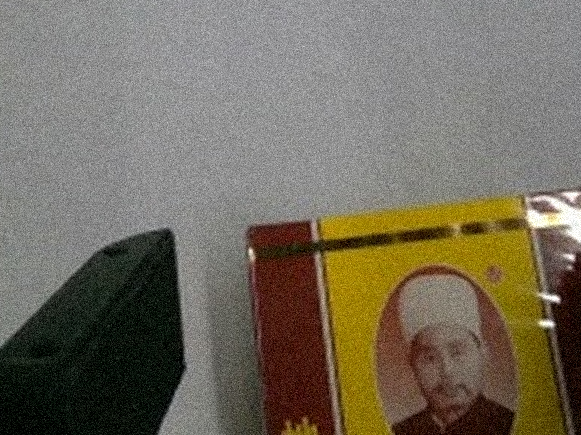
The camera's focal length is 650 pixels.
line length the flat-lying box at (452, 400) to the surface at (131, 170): 7.9 centimetres
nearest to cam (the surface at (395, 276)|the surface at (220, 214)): the surface at (395, 276)
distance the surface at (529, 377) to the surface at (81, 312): 6.9 centimetres
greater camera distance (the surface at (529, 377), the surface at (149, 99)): the surface at (149, 99)
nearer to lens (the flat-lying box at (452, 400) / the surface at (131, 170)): the flat-lying box at (452, 400)
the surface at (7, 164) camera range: 13.9 centimetres
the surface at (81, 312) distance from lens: 7.4 centimetres
